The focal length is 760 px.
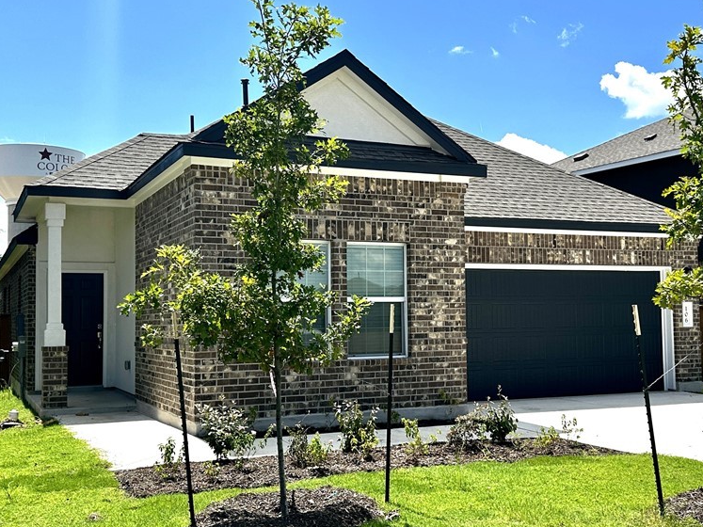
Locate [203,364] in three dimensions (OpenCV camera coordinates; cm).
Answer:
(-184, 127, 959)

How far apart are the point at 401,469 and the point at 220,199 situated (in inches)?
169

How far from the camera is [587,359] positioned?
13.9 m

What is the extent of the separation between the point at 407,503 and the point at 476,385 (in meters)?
6.97

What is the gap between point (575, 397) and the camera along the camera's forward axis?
44.6 ft

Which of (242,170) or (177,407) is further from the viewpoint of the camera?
(177,407)

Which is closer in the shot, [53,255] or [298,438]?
[298,438]

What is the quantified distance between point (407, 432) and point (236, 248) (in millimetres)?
3330

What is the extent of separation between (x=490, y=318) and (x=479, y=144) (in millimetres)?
5351

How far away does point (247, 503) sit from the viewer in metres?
6.18

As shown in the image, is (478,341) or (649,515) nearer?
(649,515)

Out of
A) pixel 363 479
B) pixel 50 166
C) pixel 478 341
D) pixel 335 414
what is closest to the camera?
pixel 363 479

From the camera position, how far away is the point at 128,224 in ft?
44.9

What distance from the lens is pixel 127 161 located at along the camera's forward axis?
13654 mm

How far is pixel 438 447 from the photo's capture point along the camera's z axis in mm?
8711

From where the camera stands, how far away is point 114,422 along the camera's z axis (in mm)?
11169

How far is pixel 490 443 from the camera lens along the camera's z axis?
8.83m

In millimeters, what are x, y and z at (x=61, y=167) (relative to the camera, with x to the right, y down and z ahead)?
(-9429, -3141, 25360)

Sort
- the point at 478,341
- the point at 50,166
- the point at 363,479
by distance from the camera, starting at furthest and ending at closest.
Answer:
the point at 50,166, the point at 478,341, the point at 363,479

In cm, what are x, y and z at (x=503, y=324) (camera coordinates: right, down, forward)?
(268, 107, 1323)

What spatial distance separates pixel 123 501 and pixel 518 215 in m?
8.81

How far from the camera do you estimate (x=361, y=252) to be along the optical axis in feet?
35.2

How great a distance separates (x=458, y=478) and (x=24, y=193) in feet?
27.4
